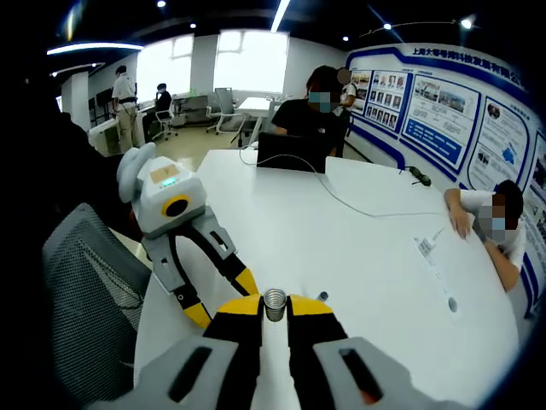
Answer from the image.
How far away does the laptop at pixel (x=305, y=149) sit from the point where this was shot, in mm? Around 522 mm
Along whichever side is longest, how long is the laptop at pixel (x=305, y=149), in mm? Around 213 mm
